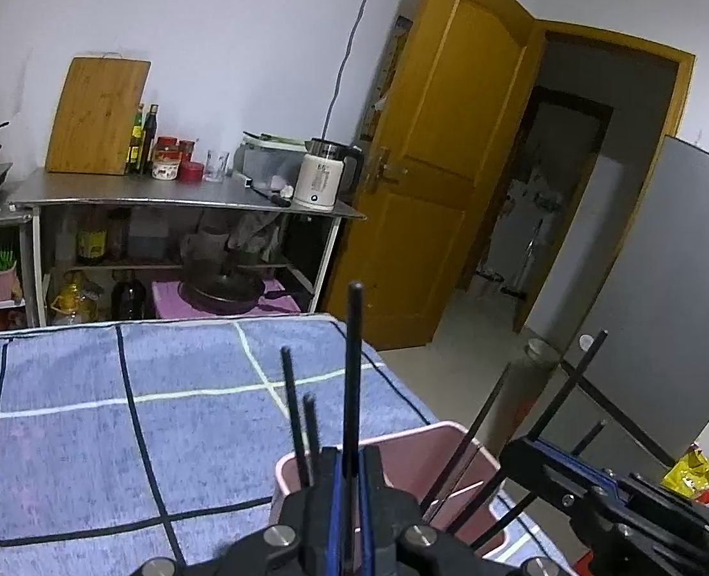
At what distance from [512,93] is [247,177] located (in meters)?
1.302

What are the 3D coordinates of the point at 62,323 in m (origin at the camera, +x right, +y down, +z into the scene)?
(-1.000, 0.074, 1.080)

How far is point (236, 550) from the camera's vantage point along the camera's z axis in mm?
63

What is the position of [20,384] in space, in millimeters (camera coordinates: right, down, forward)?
(-372, 87, 310)

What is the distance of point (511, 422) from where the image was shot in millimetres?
1782

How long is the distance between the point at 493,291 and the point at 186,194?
3.123 metres

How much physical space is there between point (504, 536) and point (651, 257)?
0.975 meters

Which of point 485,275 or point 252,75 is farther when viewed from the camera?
point 485,275

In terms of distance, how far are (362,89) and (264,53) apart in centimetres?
48.7

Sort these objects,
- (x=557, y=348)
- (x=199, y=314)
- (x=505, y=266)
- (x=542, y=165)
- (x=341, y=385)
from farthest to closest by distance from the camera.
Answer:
(x=505, y=266) > (x=542, y=165) > (x=557, y=348) > (x=199, y=314) > (x=341, y=385)

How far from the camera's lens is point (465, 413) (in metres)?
1.743

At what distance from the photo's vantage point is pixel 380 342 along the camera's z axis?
1998mm

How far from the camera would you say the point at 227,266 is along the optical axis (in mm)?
1417

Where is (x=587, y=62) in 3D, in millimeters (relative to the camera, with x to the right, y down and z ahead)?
(1822, -1901, 2360)

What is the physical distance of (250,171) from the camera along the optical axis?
1.440m

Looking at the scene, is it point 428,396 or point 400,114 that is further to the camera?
point 428,396

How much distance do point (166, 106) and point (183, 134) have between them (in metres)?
0.140

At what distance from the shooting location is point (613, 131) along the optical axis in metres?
2.285

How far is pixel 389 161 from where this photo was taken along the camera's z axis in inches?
58.60

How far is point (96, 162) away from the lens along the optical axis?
44.53 inches

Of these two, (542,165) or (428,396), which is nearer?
(428,396)

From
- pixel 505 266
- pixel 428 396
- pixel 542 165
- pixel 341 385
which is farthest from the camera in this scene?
pixel 505 266

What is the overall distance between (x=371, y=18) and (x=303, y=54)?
38.0 centimetres
